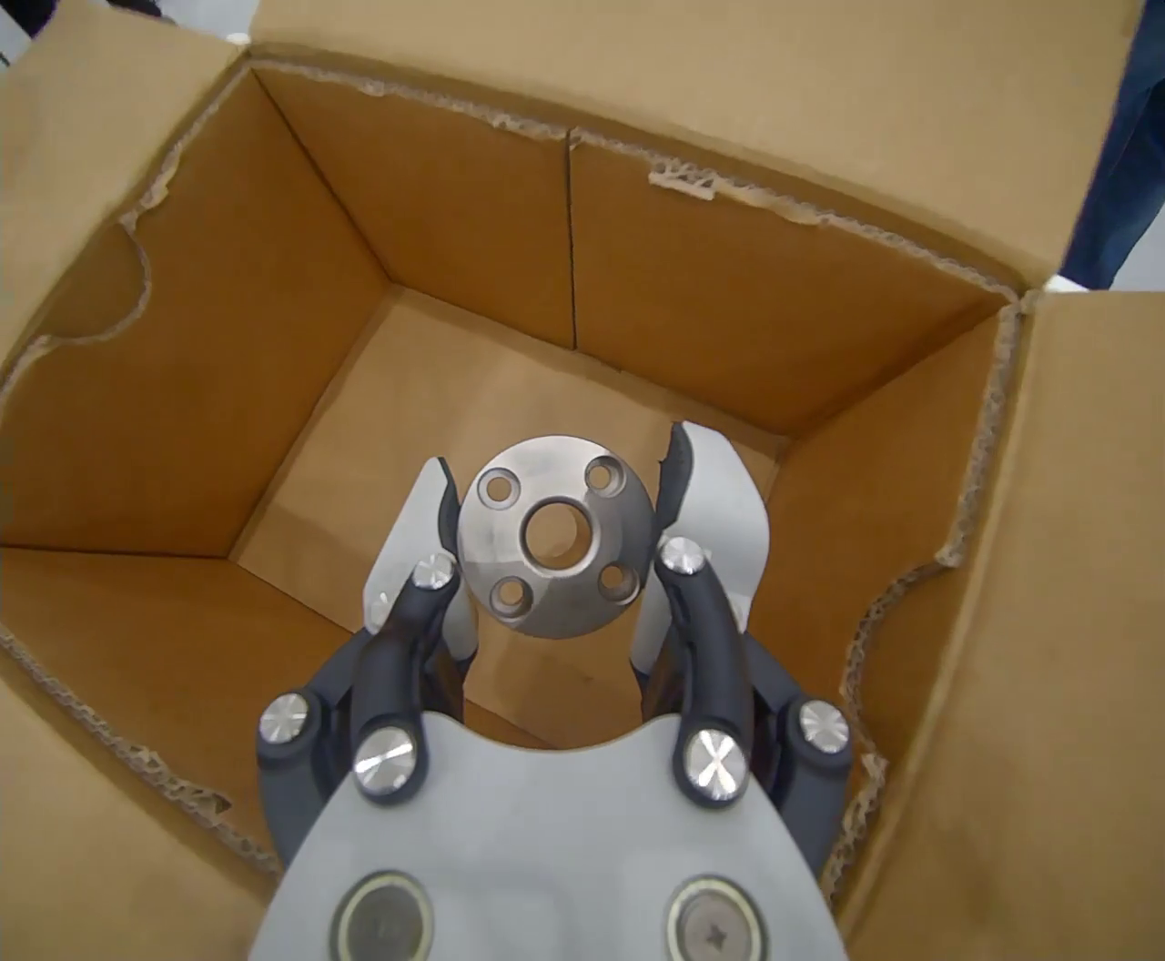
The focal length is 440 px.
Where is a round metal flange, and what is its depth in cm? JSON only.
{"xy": [568, 595], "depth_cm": 11.2}
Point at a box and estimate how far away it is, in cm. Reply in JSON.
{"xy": [341, 251], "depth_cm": 25.4}
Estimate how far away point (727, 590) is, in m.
0.086
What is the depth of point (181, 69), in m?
0.159
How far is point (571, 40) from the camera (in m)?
0.133
